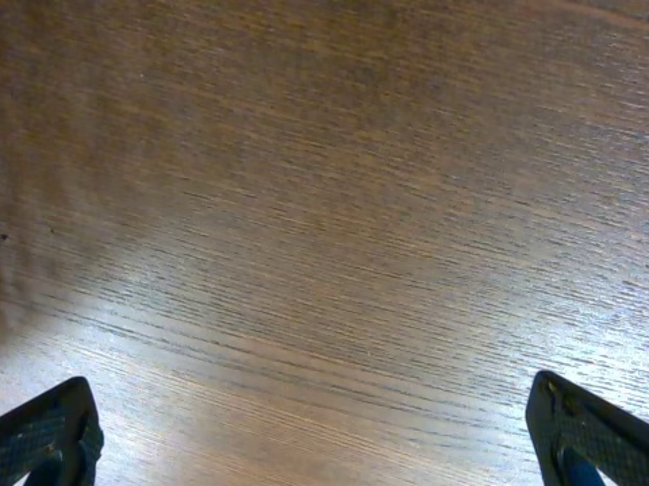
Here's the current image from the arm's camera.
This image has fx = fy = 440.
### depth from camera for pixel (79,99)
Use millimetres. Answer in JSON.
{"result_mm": 151}

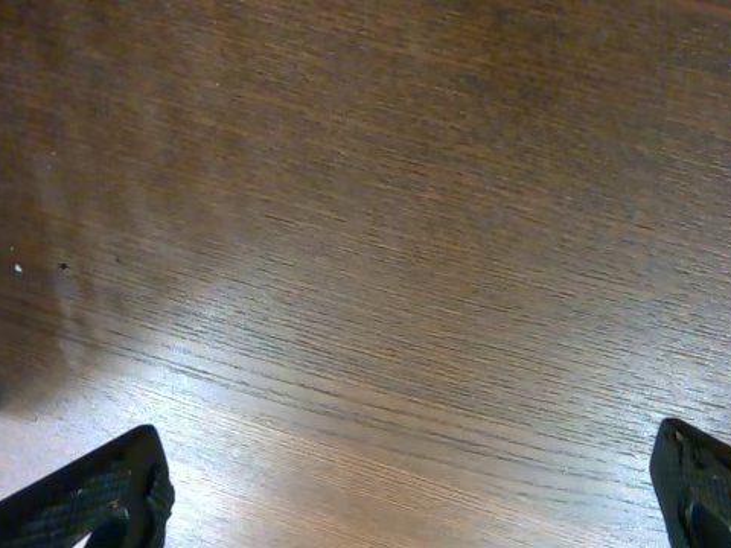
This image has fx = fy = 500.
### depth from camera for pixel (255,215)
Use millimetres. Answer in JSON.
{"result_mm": 167}

